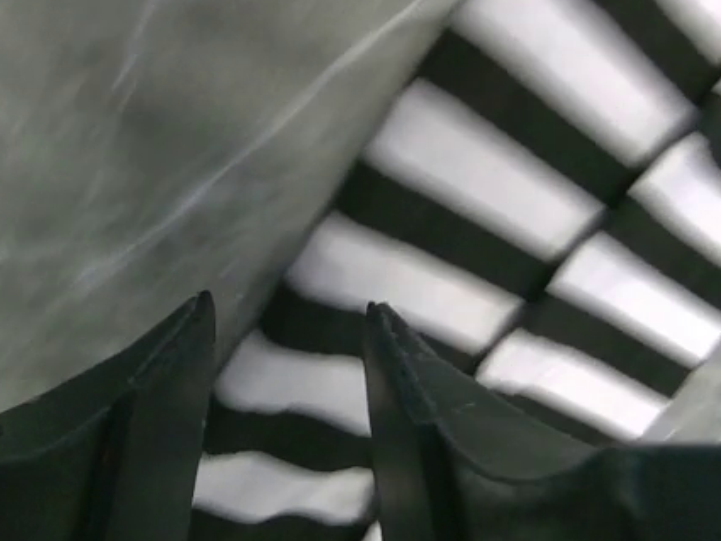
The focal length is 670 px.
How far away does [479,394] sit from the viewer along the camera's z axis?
94 millimetres

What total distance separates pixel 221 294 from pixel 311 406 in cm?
5.4

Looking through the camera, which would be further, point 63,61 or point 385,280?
point 385,280

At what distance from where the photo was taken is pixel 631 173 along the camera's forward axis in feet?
0.712

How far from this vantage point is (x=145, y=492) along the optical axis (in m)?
0.088

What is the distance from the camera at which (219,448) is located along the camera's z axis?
0.202 metres

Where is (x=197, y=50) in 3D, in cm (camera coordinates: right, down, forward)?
(-3.5, -4.8, 14.0)

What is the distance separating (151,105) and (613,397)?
0.223 m

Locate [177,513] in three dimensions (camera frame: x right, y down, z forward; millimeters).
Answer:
(-30, 40, 108)

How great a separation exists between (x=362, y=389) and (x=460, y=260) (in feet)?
0.171

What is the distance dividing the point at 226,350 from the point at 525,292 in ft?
0.332

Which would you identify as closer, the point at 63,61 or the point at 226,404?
the point at 63,61

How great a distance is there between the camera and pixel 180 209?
0.157 metres

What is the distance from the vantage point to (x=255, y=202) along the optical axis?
16.5cm

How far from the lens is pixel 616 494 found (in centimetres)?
3.4

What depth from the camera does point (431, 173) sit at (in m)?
0.184

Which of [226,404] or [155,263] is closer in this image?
[155,263]

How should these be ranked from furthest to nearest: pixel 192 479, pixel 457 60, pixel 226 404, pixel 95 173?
pixel 226 404 → pixel 457 60 → pixel 95 173 → pixel 192 479

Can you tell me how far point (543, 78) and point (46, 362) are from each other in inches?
5.96

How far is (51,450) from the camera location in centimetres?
6.3

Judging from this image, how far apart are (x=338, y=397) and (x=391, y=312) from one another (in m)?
0.085

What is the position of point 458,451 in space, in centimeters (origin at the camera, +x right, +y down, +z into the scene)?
(1.0, 1.8, 6.9)

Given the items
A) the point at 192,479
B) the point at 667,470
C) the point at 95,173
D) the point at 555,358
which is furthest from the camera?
the point at 555,358
